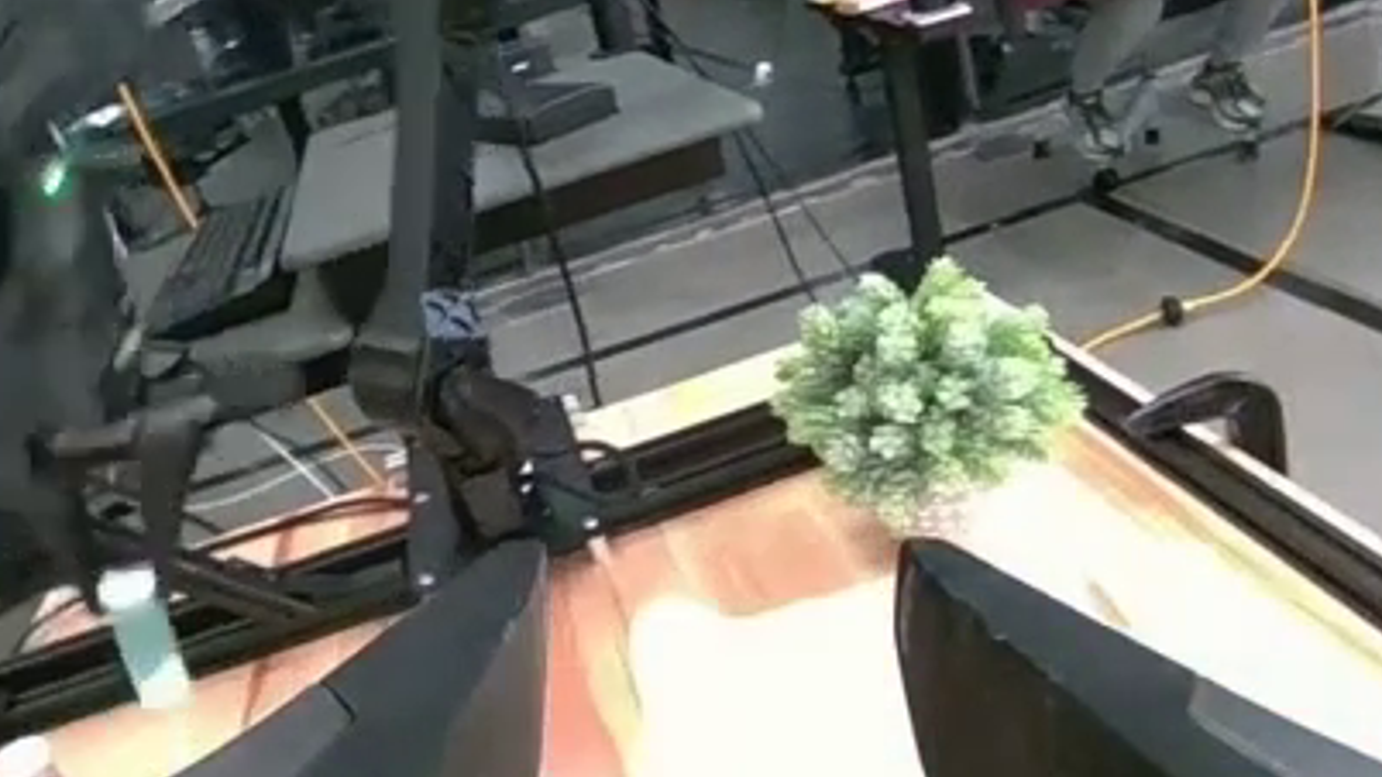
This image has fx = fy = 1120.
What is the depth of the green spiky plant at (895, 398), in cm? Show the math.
Physical size ~ 13.5 cm
Edge pixels: (808, 446), (1044, 318)
Size in pixels = sqrt((1044 - 808)**2 + (446 - 318)**2) = 268 px
Depth = focal length * physical size / size in pixels = 1120 * 13.5 / 268 = 56.4 cm
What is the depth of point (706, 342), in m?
2.96
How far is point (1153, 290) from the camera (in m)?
2.58
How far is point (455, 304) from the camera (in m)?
0.66
